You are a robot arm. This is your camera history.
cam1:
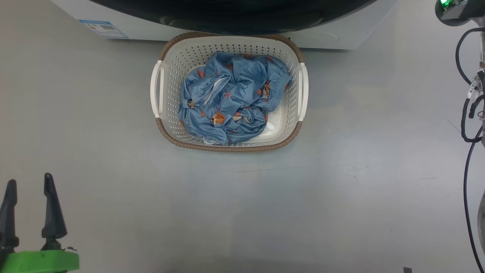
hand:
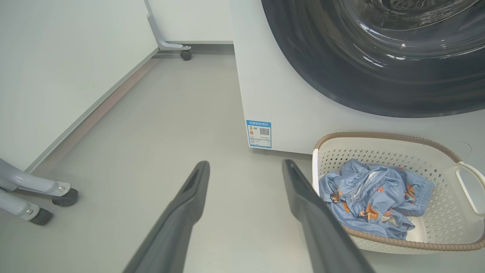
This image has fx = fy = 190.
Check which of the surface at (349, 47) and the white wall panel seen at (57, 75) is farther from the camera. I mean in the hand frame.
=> white wall panel seen at (57, 75)
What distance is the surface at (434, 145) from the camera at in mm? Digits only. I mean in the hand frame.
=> 330
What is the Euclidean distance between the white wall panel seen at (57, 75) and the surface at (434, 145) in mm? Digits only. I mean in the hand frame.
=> 962
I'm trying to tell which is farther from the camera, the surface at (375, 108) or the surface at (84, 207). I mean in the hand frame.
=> surface at (84, 207)
